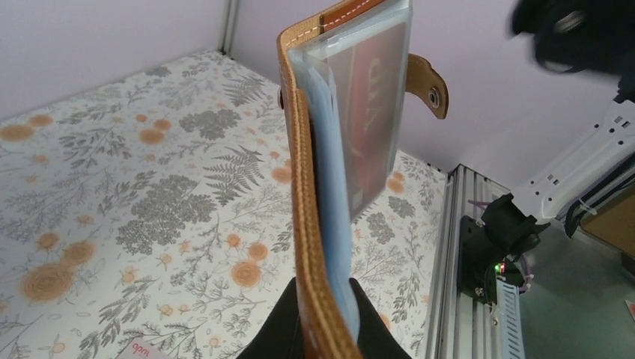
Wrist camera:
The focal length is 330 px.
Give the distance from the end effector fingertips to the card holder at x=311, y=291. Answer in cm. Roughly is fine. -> around 3 centimetres
